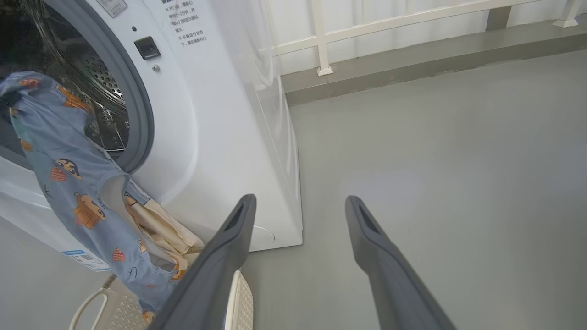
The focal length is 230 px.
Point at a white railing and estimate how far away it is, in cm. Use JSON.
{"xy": [321, 41], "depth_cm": 94.5}
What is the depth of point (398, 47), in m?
1.07
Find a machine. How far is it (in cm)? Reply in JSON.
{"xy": [219, 114], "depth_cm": 28.4}
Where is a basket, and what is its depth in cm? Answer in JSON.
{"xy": [241, 298], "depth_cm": 35.5}
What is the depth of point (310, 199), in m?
0.60
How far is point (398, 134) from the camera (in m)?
0.72
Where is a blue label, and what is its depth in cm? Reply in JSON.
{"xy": [85, 258], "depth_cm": 52.0}
